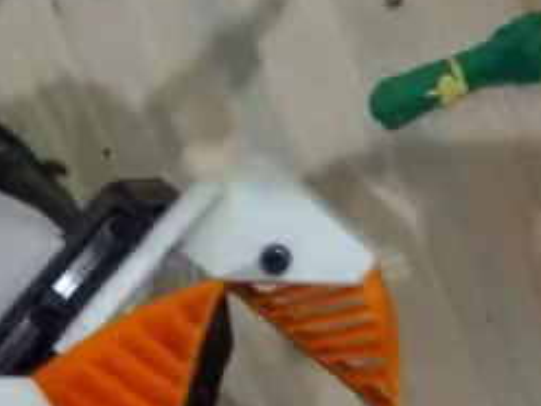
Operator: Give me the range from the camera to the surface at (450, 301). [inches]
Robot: 16.8
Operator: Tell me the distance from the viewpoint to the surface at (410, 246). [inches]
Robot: 16.9
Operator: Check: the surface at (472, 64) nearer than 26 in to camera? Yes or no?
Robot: yes
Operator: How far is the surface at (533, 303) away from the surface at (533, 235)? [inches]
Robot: 1.5
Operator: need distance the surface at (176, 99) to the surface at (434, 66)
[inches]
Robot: 5.5
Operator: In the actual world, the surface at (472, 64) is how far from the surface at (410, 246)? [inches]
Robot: 4.0
